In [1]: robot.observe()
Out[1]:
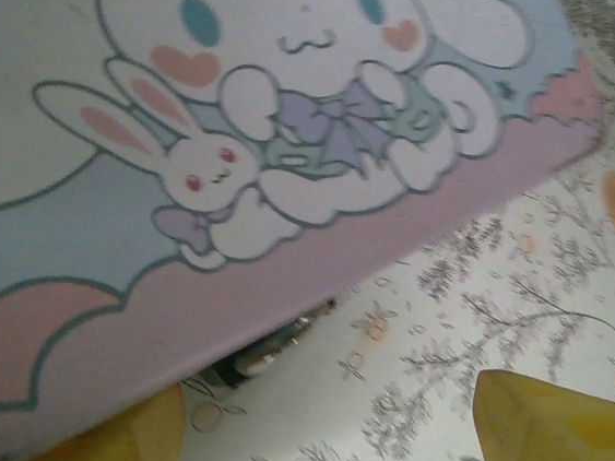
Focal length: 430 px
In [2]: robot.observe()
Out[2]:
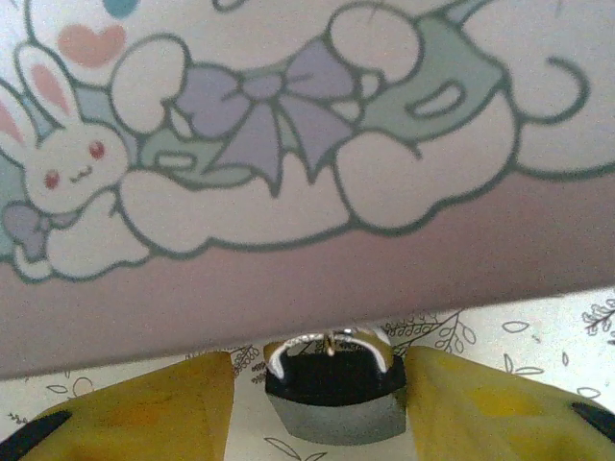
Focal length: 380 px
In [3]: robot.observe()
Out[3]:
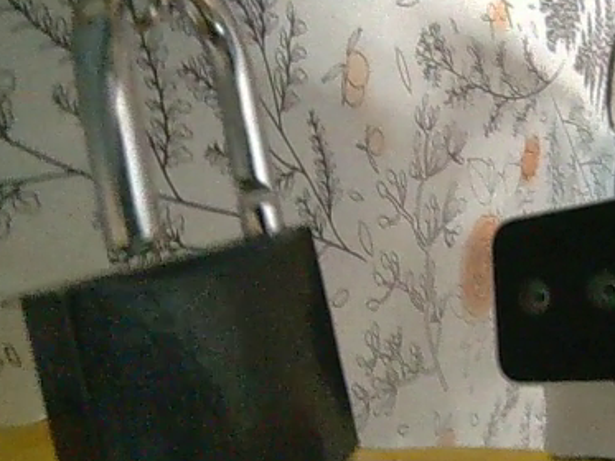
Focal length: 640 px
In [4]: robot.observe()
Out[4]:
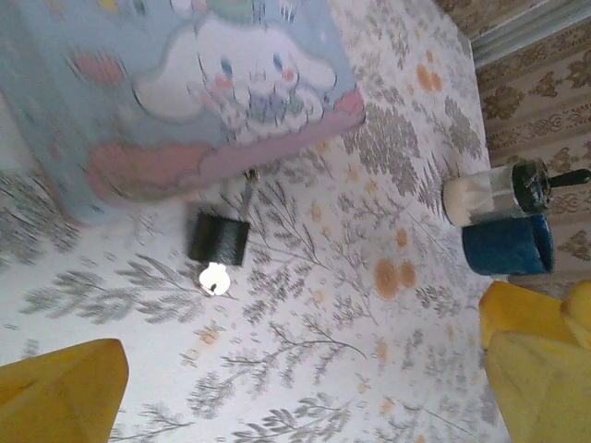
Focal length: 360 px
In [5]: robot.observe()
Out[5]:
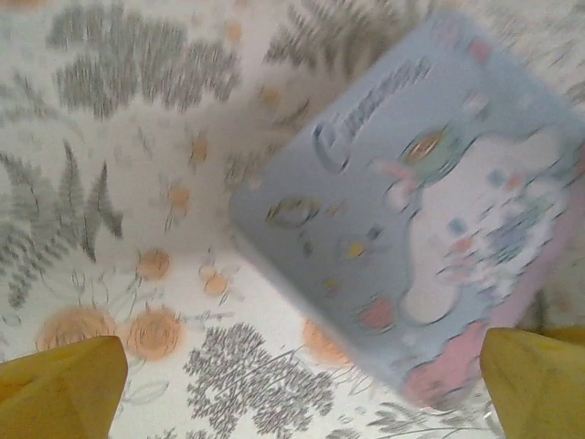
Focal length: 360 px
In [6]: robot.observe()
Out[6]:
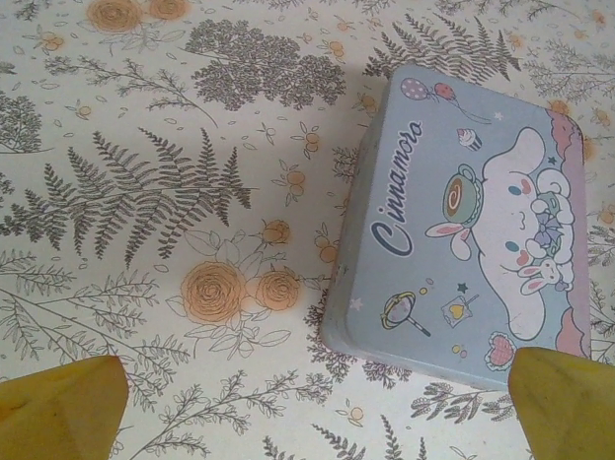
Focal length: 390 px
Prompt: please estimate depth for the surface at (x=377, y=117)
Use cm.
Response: 23.9 cm

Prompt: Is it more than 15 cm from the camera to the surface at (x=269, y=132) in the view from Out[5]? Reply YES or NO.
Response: YES

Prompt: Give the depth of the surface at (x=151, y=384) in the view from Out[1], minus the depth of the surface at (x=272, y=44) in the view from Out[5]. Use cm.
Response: -19.6 cm

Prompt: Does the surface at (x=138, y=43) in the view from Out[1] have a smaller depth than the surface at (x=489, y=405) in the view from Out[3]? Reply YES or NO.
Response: YES

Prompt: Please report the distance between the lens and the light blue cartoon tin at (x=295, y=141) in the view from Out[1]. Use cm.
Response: 7.2 cm

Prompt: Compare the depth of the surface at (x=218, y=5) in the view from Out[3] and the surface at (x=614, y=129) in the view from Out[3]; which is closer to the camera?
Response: the surface at (x=218, y=5) in the view from Out[3]

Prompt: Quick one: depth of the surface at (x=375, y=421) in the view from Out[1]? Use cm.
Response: 14.4 cm

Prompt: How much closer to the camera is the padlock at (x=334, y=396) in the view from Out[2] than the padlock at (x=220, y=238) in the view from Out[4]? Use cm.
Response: 12.7 cm

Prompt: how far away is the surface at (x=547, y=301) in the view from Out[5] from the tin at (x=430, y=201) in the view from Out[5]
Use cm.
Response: 15.1 cm

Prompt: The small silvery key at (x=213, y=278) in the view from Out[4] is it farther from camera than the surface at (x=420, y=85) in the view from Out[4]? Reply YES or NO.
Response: NO

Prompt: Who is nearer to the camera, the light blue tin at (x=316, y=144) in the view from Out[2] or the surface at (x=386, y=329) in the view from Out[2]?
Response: the light blue tin at (x=316, y=144) in the view from Out[2]

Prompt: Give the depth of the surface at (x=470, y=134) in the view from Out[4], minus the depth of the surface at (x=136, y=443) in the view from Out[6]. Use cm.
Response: 37.2 cm

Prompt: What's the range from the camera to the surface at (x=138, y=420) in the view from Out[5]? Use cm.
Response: 19.0 cm

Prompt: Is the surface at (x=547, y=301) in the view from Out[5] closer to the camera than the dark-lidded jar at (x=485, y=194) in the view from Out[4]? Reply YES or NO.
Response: YES

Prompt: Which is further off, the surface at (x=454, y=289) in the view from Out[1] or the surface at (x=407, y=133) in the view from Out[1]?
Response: the surface at (x=454, y=289) in the view from Out[1]

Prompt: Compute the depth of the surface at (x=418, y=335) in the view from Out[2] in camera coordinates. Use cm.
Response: 10.6 cm

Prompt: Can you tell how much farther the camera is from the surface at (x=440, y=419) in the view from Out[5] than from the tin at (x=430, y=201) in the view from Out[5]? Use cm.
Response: 4.9 cm

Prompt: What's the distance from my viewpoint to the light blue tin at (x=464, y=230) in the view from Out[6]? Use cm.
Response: 20.4 cm

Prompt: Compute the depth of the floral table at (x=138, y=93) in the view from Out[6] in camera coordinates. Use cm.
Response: 28.4 cm

